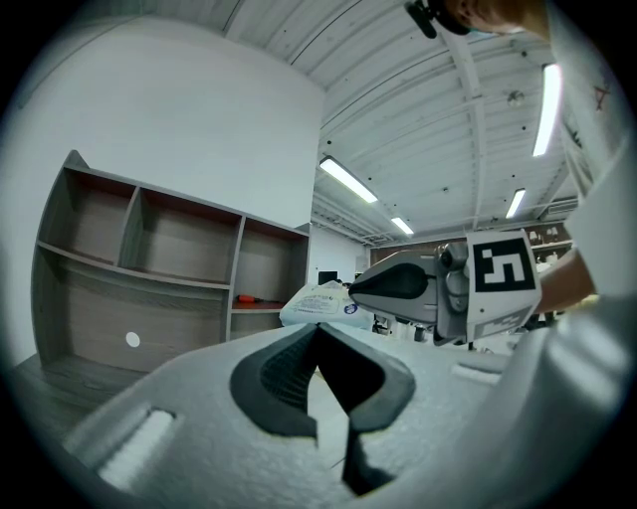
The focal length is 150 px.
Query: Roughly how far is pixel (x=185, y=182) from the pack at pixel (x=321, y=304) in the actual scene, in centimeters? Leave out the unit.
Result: 58.3
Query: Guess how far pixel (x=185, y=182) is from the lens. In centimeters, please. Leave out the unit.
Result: 38.6
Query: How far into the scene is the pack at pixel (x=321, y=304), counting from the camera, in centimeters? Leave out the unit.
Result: 18.7
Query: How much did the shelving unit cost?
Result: The photo can't show what the shelving unit cost, so I can't tell.
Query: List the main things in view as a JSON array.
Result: ["shelving unit", "soft plastic pack", "gripper with a black-and-white square marker", "black gripper jaws", "ceiling lights", "white wall"]
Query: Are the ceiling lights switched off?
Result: No, the ceiling lights are on.
